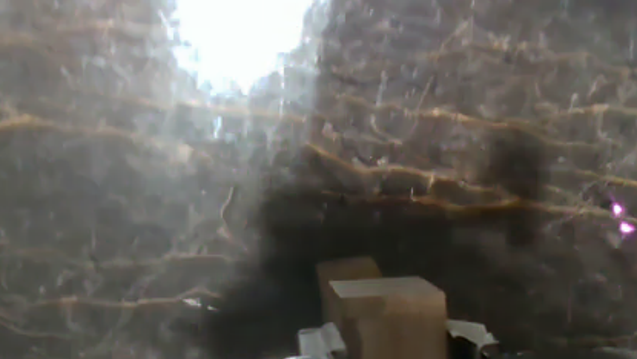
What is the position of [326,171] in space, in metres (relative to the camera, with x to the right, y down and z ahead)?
(0.004, -0.004, 0.356)

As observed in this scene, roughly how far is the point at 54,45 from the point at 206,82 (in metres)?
0.076

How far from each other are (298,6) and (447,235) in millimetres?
140

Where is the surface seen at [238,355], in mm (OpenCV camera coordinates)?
(-42, 92, 360)

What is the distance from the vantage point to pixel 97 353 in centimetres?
35.2

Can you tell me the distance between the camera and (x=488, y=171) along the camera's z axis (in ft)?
1.200

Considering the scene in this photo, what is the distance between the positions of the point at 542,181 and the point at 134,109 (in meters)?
0.212

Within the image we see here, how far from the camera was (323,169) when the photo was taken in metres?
0.356

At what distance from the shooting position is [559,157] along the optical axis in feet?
1.212

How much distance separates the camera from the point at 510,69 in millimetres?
362

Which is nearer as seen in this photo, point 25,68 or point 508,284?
point 25,68

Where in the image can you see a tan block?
[389, 332]

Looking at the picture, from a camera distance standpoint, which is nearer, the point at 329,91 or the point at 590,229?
the point at 329,91

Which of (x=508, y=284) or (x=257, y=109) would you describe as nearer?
(x=257, y=109)

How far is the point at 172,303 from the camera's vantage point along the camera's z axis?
1.162 feet

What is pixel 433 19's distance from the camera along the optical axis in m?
0.354

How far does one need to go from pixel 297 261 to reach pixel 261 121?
2.93 inches

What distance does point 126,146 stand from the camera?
344mm
